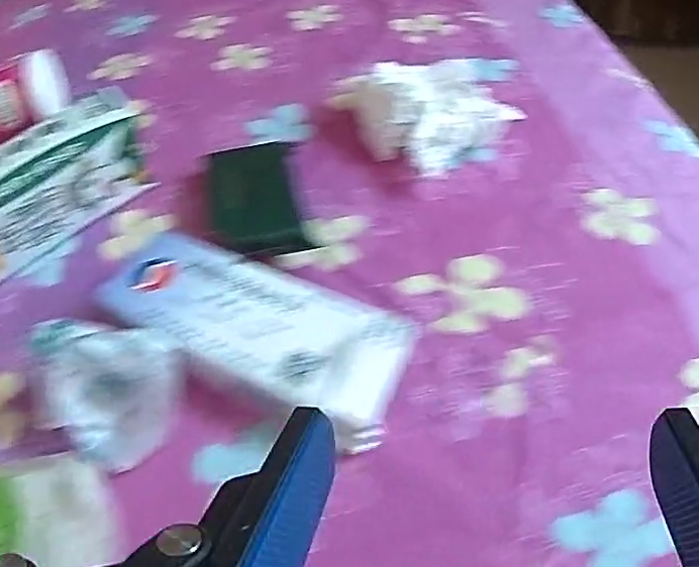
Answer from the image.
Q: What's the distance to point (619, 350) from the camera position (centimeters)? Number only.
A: 23
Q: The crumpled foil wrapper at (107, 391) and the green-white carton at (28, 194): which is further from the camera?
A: green-white carton
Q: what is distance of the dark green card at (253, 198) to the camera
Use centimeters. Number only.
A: 27
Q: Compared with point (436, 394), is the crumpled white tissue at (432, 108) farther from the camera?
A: yes
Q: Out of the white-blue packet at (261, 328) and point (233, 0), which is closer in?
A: white-blue packet at (261, 328)
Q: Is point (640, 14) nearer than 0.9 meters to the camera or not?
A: no
